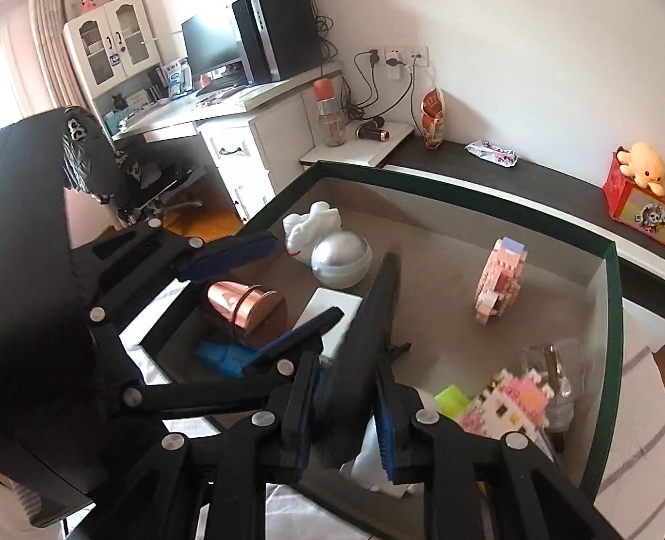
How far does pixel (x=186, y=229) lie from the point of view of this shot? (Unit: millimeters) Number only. 1700
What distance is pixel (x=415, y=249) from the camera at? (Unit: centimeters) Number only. 25
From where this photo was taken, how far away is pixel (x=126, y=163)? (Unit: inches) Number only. 50
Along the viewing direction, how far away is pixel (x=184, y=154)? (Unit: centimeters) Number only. 161
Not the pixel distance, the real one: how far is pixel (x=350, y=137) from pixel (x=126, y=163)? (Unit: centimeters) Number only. 121
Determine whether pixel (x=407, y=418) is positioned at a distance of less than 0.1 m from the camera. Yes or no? Yes
